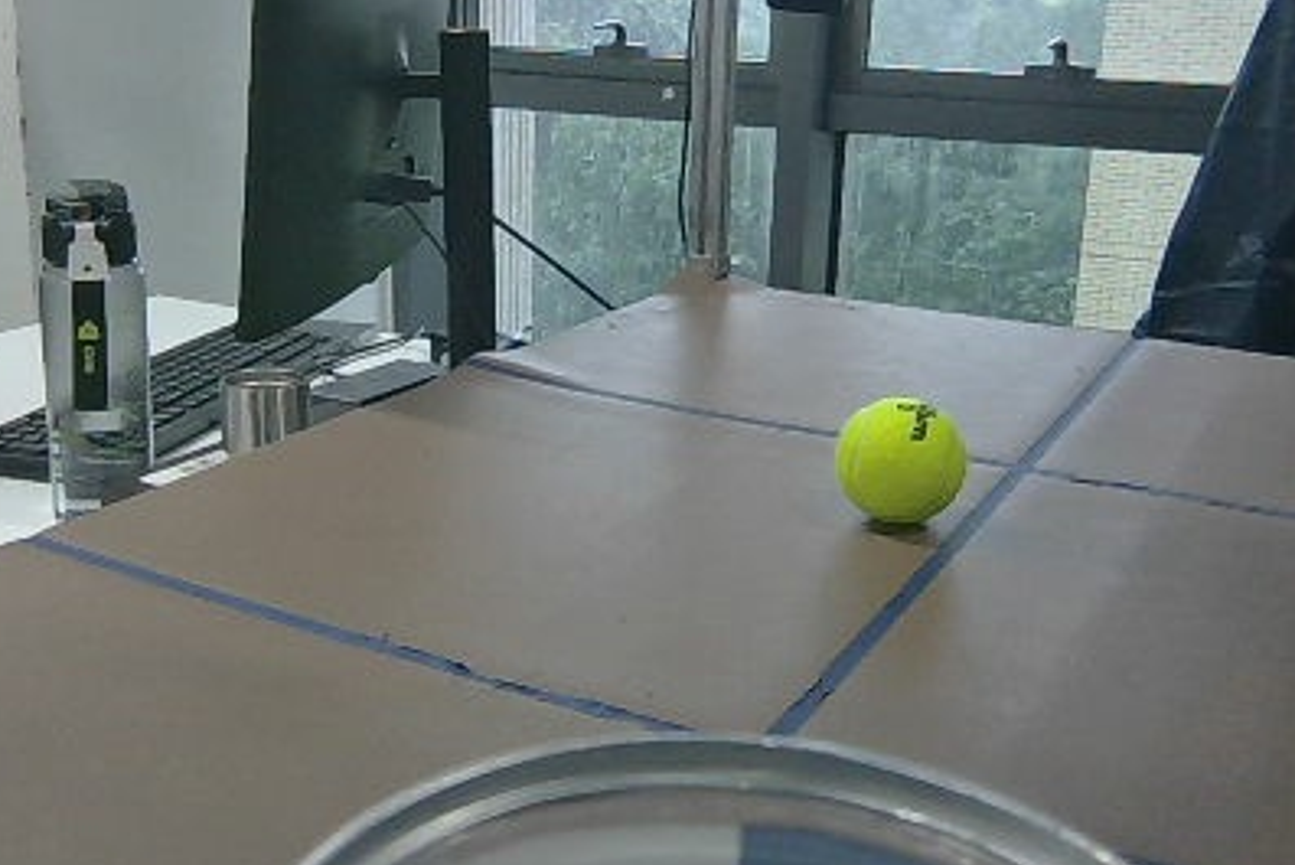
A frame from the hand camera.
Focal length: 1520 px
Measure the width of the ball from the image.
(1) 4.8 in (2) 1.4 in (3) 2.6 in (4) 0.8 in
(3) 2.6 in
Say the depth of the ball.
(1) 30.6 in (2) 7.3 in (3) 11.7 in (4) 19.0 in
(1) 30.6 in
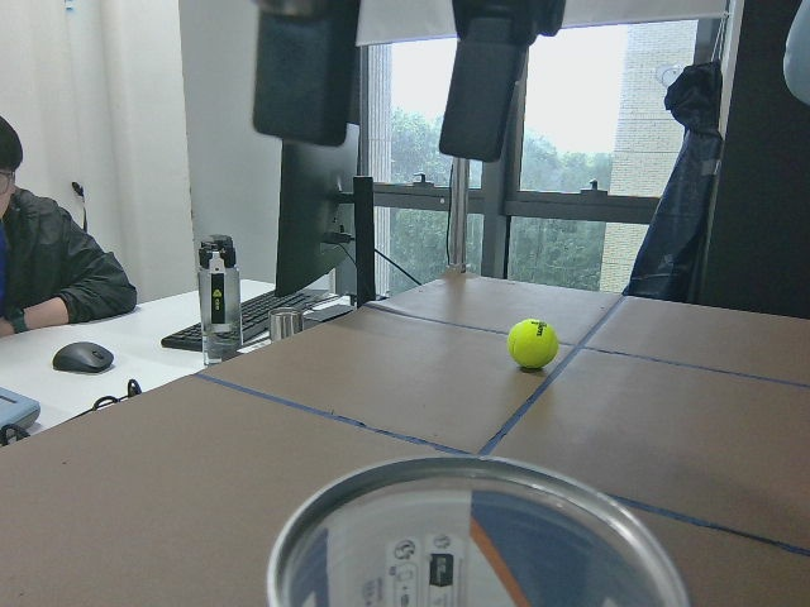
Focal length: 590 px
Say the depth of the ball.
(1) 10.1 in (2) 5.8 in (3) 17.6 in (4) 30.6 in
(4) 30.6 in
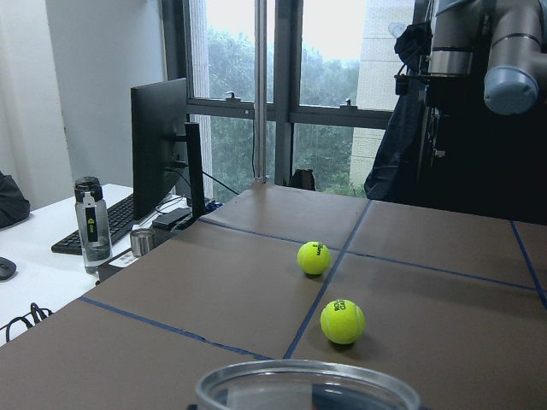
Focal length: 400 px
Say the depth of the ball near x=343, y=318.
(1) 49.1 in (2) 23.5 in
(2) 23.5 in
